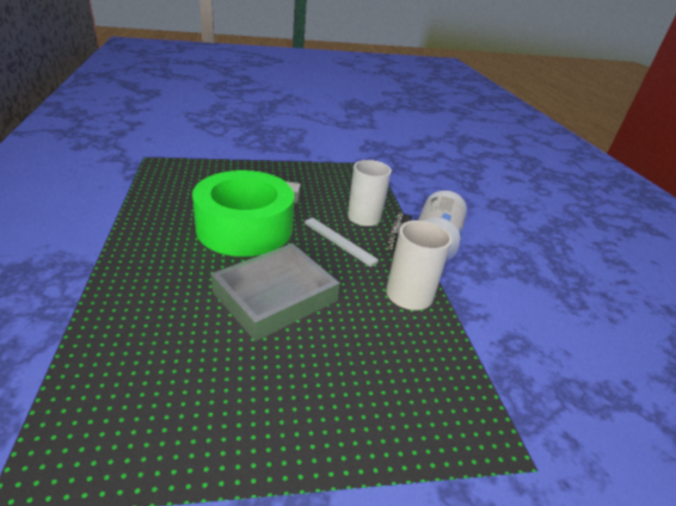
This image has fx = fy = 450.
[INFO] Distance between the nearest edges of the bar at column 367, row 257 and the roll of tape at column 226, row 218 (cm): 1.8
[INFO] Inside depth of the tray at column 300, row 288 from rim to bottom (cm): 1.8
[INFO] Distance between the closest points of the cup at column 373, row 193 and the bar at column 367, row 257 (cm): 4.1
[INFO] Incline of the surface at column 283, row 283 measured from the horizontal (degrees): 0
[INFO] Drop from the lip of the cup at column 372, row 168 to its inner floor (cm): 6.5
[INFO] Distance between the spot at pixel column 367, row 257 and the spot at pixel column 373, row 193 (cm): 8.5
